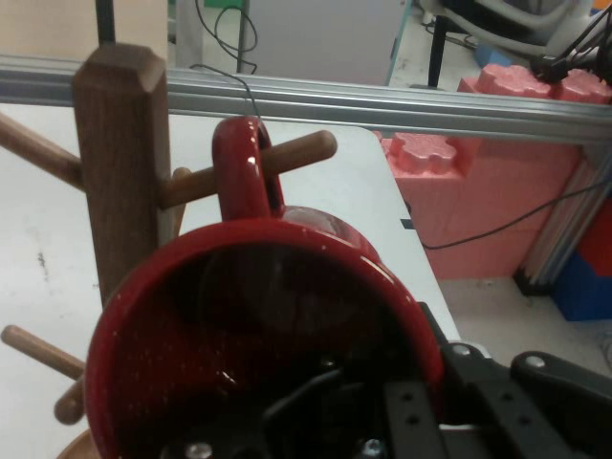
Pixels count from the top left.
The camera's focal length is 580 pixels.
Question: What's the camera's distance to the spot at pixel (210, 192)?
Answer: I'd estimate 0.185m.

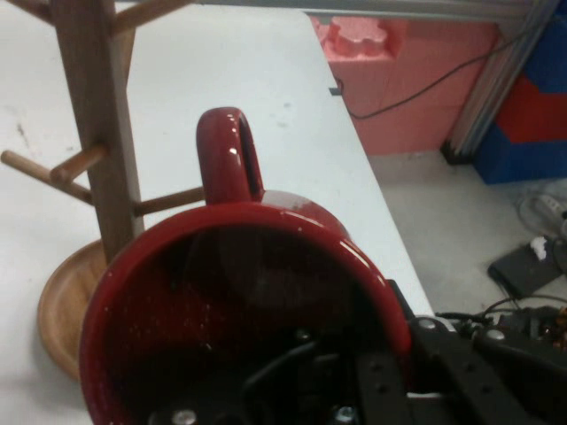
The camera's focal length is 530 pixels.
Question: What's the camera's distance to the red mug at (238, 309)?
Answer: I'd estimate 0.187m.

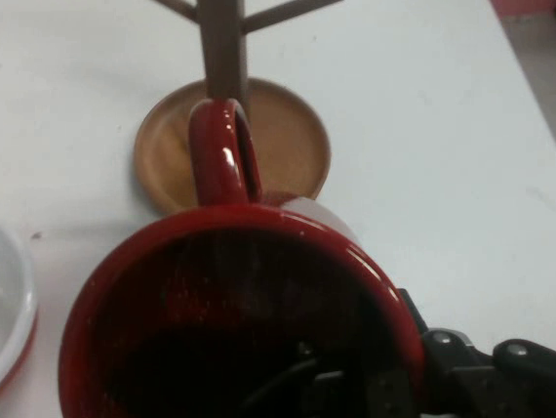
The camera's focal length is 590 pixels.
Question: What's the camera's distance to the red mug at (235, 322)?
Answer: I'd estimate 0.186m.

